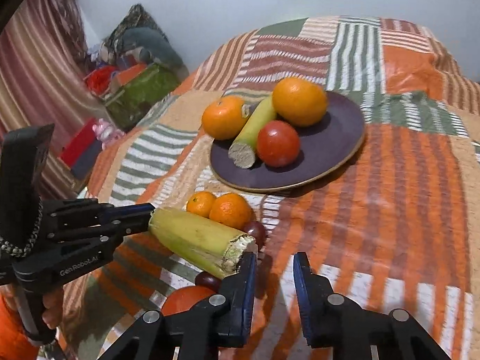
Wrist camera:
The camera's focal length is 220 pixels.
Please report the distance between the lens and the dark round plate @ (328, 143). Roughly 222 millimetres.
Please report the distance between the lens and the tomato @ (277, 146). Roughly 200 millimetres.
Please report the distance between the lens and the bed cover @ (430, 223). Roughly 140 millimetres.
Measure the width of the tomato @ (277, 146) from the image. I'd put it at 44 millimetres.
